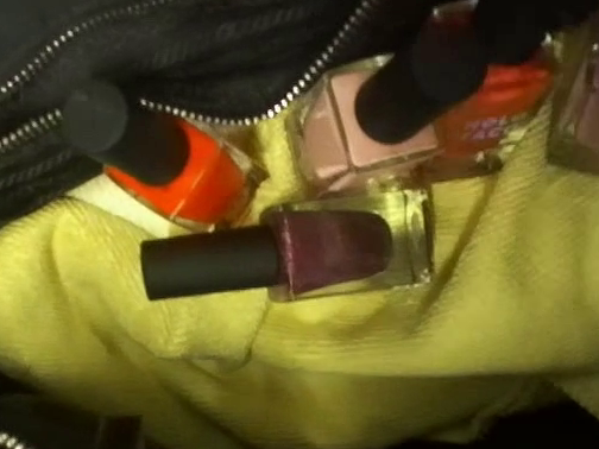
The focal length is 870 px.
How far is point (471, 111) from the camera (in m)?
0.203
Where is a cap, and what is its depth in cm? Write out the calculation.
Pixel: (130, 137)
Endpoints: (110, 165), (139, 107)
Apparent size = √((139 - 110)² + (165 - 107)²) = 65 px
Real size ≈ 1.4 cm
Distance from the camera = focal length × real size / apparent size = 870 × 1.4 / 65 = 18.7 cm
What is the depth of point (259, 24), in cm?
19.3
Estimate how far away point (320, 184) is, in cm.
22.1
